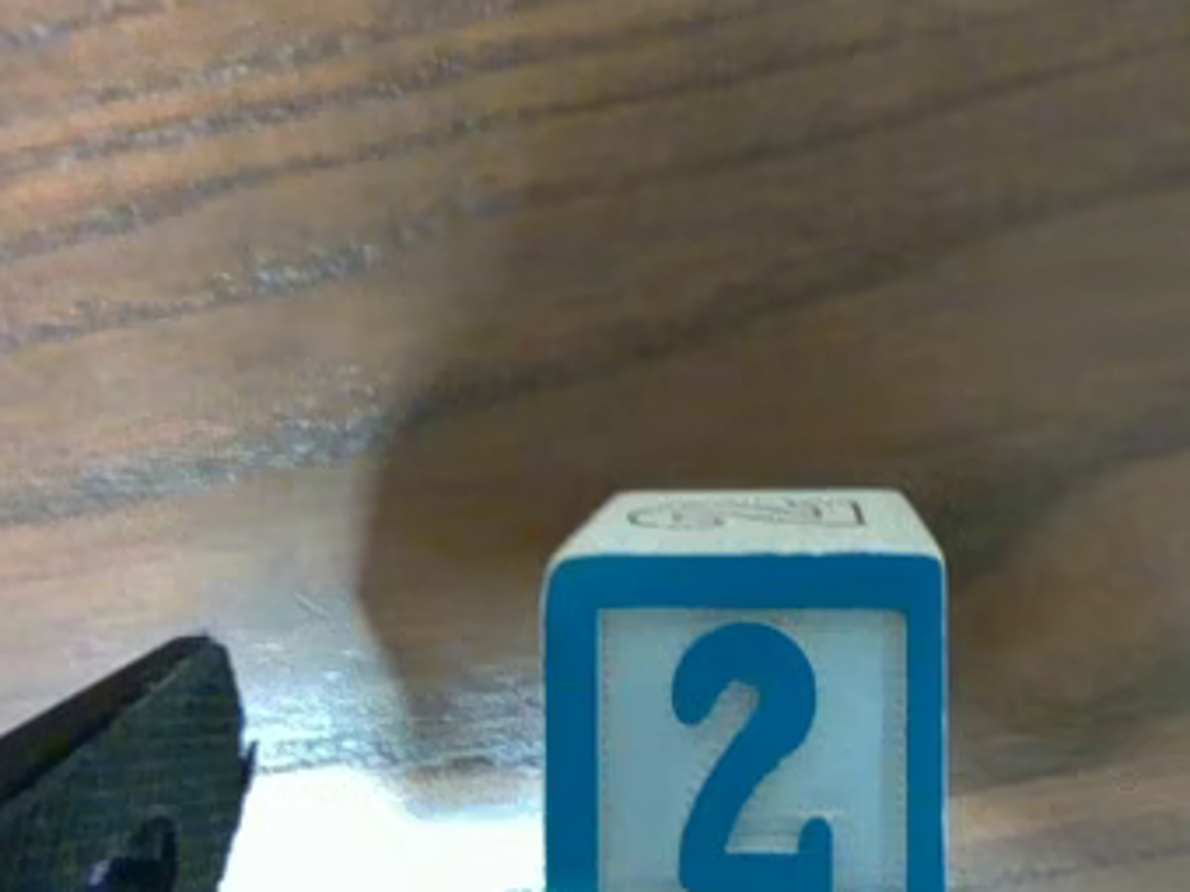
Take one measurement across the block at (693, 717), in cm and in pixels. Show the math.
Actual size ≈ 2.8 cm
Endpoints: (547, 717), (943, 717)
Size in pixels = 943 − 547 = 396 px
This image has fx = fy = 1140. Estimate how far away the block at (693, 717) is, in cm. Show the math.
Distance = focal length × actual size ÷ size in pixels = 1140 × 2.8 ÷ 396 = 8.1 cm
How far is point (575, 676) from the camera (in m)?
0.082
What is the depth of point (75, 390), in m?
0.116
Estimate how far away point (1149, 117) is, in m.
0.111
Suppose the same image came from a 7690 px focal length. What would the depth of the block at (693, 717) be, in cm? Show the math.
Distance = focal length × actual size ÷ size in pixels = 7690 × 2.8 ÷ 396 = 54.4 cm
